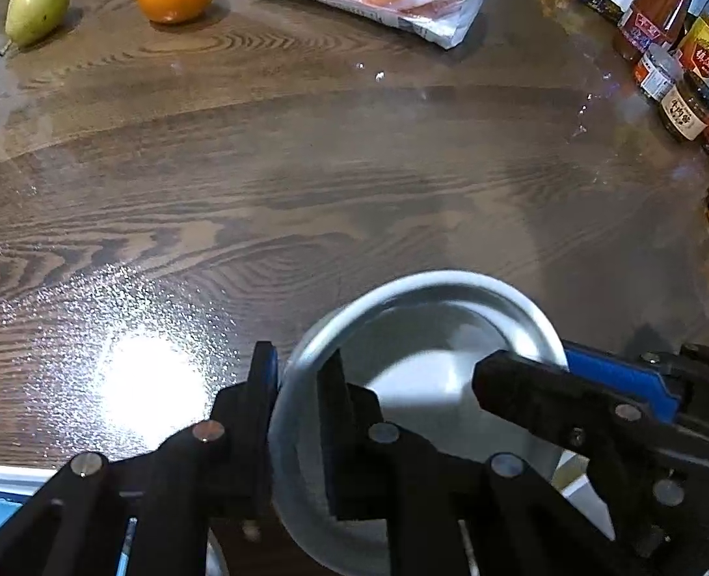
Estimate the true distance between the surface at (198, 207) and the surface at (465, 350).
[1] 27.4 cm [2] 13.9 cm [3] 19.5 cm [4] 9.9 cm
2
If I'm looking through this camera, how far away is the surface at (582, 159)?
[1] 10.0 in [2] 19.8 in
1
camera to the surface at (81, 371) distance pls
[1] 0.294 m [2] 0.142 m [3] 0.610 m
2
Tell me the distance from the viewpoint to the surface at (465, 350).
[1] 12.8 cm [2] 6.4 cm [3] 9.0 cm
1
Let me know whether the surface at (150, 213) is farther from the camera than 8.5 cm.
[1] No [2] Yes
2
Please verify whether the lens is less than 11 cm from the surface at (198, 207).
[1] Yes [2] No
2
